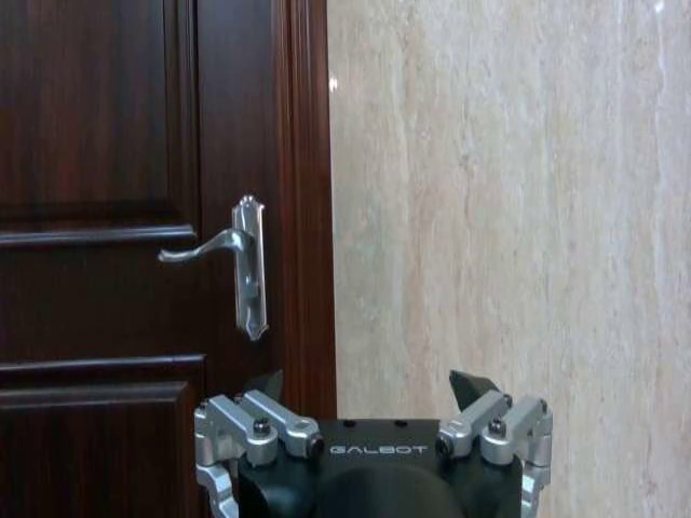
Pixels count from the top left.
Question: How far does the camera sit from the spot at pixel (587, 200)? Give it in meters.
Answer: Approx. 0.395 meters

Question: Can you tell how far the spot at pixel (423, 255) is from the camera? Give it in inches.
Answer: Approx. 15.5 inches

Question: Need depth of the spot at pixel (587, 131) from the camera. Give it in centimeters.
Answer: Approx. 39.3 centimeters

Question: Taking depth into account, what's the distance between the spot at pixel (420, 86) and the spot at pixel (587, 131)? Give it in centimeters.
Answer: Approx. 19.4 centimeters

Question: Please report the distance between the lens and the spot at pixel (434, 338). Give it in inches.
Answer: Approx. 15.5 inches

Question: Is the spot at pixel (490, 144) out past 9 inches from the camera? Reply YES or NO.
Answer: YES

